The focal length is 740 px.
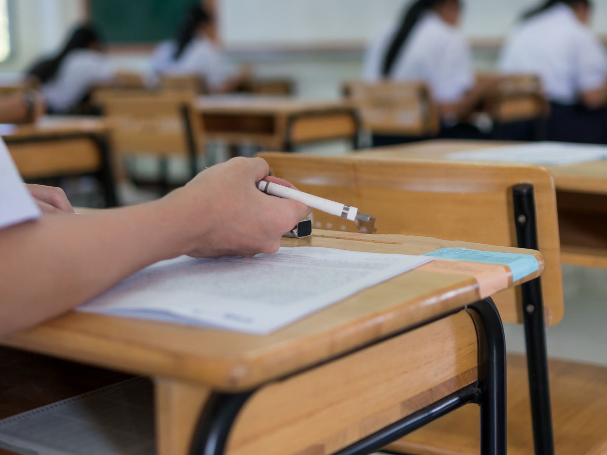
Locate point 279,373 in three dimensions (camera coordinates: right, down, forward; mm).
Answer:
(-15, 94, 475)

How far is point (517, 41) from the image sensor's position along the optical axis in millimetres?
5008

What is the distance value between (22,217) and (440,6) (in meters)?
4.44

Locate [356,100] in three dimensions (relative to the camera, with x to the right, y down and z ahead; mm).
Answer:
(296, -704, 4106)

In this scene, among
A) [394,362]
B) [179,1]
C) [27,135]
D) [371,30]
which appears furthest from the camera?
[179,1]

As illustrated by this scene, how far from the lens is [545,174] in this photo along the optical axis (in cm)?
95

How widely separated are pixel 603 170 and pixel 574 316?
52.8 inches

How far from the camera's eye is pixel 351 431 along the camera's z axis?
656 mm

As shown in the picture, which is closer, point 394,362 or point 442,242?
point 394,362

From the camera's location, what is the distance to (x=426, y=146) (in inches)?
82.0

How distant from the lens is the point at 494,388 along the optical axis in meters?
0.77

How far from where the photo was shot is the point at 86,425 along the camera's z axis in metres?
0.74

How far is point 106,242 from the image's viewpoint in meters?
0.57

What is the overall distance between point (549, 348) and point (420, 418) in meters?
1.71

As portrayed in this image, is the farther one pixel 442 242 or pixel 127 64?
pixel 127 64

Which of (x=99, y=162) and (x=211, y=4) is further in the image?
(x=211, y=4)

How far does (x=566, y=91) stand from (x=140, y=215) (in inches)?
188

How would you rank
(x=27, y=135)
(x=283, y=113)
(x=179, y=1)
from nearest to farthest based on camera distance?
(x=27, y=135) → (x=283, y=113) → (x=179, y=1)

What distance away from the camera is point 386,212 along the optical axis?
3.59 ft

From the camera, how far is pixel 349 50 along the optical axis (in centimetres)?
701

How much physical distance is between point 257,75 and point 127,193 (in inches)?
109

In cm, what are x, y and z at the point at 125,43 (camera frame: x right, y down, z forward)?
(-212, -220, 890)

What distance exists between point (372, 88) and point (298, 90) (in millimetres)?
3736
